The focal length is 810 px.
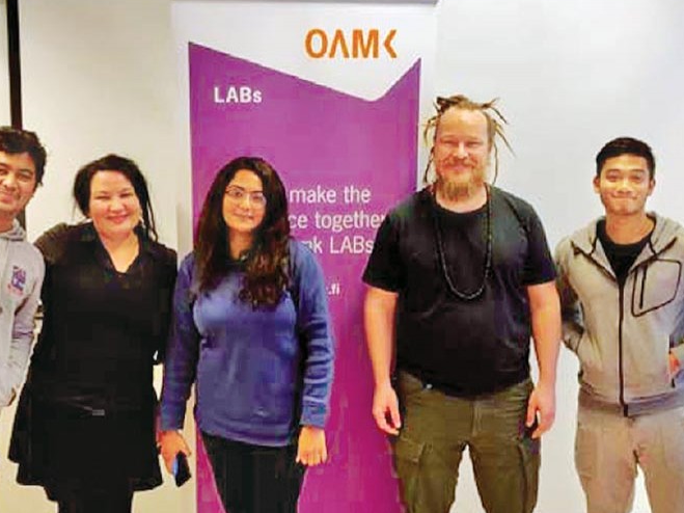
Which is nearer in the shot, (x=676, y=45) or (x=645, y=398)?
(x=645, y=398)

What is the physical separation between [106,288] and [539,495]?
6.40 feet

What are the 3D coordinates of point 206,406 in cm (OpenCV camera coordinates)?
(-38, 42, 224)

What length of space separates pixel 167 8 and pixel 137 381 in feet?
4.43

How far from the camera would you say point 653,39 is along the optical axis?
10.0ft

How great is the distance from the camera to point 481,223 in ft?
7.41

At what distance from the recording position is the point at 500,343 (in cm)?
224

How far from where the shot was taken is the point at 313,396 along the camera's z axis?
2.24 m

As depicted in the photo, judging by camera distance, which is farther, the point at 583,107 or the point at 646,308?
the point at 583,107

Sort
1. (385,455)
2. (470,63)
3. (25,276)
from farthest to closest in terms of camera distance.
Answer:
(470,63), (385,455), (25,276)

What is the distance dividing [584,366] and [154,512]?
5.47 feet

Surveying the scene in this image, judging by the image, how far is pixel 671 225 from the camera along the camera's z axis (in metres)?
2.33

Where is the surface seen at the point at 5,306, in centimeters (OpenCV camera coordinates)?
(-88, 13, 208)

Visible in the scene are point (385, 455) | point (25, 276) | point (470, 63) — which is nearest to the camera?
point (25, 276)

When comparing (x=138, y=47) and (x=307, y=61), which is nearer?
(x=307, y=61)

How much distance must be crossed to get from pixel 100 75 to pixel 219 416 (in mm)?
1327

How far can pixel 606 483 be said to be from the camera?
2.36 m

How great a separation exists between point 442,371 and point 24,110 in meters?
1.70

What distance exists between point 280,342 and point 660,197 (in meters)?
1.70

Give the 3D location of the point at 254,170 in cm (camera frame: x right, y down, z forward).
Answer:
(-24, -24, 224)

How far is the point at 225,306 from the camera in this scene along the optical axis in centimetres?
218

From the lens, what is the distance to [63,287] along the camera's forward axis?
7.09ft

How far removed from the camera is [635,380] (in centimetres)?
230
